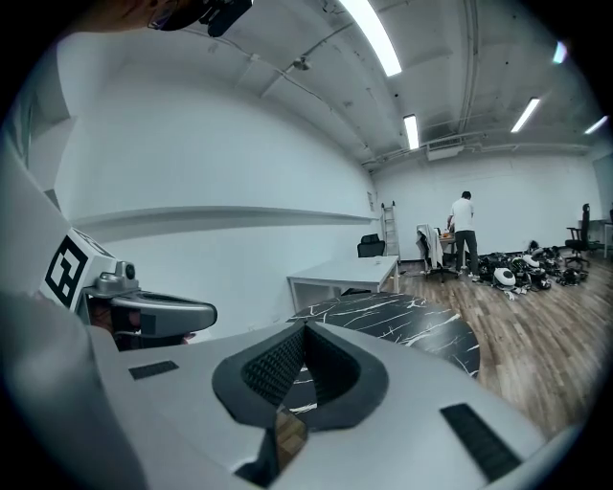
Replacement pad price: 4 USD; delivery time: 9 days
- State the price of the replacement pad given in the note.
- 4 USD
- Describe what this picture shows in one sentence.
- A fisheye view from a gripper shows a large white-walled room with tables, a wood-look floor, and someone standing near a pile of dark and white items at the far end.
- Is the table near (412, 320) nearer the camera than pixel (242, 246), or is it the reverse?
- The table near (412, 320)
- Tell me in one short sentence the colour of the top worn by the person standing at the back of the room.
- The person's top is white.
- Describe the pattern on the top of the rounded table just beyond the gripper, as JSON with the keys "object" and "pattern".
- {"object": "rounded table", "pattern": "marble-like, with thin white veins on black"}
